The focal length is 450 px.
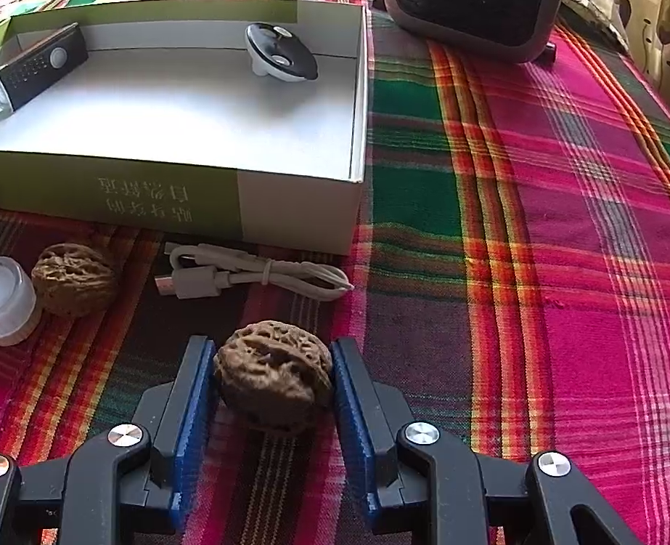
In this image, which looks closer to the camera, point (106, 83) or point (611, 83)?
point (106, 83)

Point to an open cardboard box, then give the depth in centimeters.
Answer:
(300, 205), 14.0 centimeters

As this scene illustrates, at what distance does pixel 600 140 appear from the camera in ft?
0.739

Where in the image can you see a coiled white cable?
(249, 277)

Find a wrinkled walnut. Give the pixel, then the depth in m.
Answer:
(274, 386), 0.103 m

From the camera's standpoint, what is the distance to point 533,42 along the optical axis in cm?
23.5

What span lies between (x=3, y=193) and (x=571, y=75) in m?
0.356

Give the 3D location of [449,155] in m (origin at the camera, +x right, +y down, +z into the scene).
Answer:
(0.054, -0.053, 0.197)

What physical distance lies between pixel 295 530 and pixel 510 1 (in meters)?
0.281

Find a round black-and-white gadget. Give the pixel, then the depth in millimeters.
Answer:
(282, 52), 206 millimeters

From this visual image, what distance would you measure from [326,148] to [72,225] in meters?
0.112

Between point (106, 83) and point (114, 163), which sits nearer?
point (114, 163)

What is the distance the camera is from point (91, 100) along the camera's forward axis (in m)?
0.202

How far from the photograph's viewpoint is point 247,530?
0.104 meters

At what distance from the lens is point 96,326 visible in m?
0.133

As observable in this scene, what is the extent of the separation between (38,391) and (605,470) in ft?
0.612

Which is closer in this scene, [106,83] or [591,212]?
[591,212]

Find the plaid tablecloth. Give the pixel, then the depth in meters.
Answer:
(597, 201), 0.191 meters

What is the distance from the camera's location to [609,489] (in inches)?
4.50

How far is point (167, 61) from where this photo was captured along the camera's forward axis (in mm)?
226

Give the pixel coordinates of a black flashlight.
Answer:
(38, 78)

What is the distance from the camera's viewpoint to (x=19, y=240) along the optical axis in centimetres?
14.8

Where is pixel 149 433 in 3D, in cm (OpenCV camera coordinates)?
(-3.5, 3.2, 7.8)
